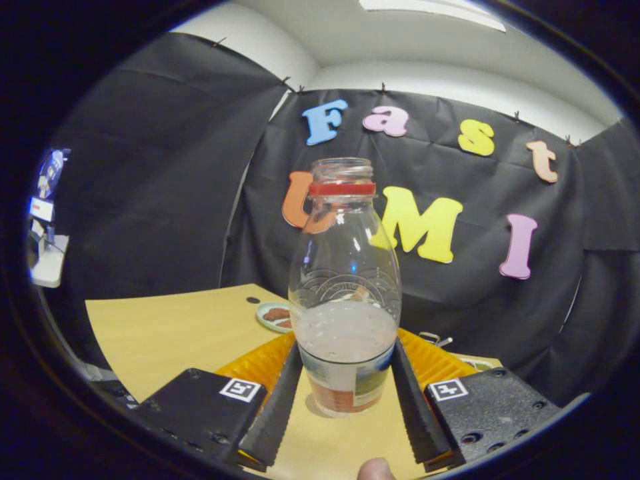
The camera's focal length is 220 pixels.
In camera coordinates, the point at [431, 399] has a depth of 53 millimeters.
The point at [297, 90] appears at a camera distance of 1312 millimeters.
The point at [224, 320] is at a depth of 578 millimeters.
